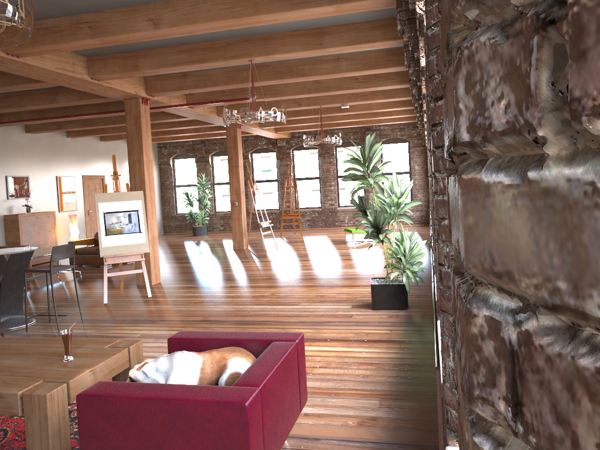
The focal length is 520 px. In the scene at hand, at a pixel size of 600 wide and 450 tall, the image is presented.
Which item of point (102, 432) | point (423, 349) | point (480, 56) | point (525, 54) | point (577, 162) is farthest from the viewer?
point (423, 349)

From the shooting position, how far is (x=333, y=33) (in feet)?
20.2

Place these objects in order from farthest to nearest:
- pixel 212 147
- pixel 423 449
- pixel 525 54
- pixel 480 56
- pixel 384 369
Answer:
pixel 212 147
pixel 384 369
pixel 423 449
pixel 480 56
pixel 525 54

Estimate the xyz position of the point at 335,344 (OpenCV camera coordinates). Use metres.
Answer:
(0.34, 1.36, 4.91)

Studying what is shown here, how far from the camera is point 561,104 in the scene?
231 mm

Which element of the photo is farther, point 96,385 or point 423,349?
point 423,349

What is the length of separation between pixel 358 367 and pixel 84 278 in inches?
280

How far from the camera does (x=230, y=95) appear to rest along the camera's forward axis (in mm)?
9602

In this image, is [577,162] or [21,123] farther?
[21,123]

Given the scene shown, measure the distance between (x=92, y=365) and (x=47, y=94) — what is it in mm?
7166

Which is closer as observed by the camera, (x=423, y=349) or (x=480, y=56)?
(x=480, y=56)

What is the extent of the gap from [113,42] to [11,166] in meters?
8.10

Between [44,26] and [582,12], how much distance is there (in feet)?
20.2

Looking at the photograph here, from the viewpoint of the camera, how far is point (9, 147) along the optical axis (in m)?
11.9

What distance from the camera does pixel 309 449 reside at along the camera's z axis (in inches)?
118

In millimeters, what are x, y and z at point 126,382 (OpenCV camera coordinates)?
(-861, 901, 2571)

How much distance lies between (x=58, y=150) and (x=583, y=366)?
1484 centimetres

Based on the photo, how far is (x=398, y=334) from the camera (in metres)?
5.12

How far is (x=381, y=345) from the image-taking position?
15.7 feet

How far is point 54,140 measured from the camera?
44.0 feet

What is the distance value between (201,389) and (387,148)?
49.1ft

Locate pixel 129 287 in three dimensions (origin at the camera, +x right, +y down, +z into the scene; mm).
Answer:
(-2789, 1416, 8505)

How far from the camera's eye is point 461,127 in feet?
0.96
